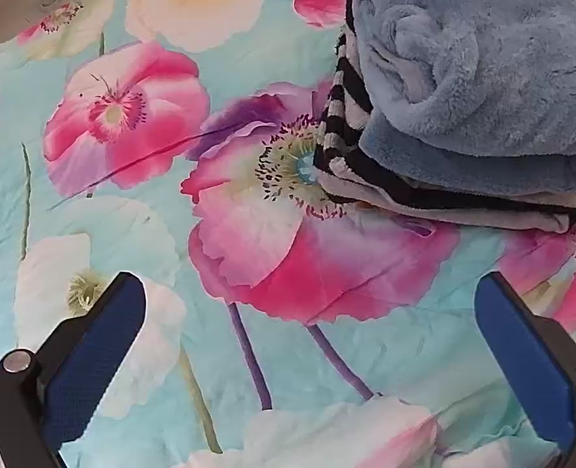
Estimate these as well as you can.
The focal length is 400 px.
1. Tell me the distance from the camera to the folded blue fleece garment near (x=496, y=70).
Roughly 6.4 inches
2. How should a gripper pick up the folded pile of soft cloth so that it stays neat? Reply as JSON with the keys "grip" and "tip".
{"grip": "gentle but firm, across all the layers", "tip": "lift slowly and keep the pile level so the folds stay together"}
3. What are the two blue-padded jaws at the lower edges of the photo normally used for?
They are used to grip and pick up objects.
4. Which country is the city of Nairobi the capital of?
Nairobi is the capital of Kenya.
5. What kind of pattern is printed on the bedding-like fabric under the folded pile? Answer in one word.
Floral
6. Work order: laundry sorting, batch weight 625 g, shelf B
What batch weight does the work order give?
The work order gives a batch weight of 625 g.
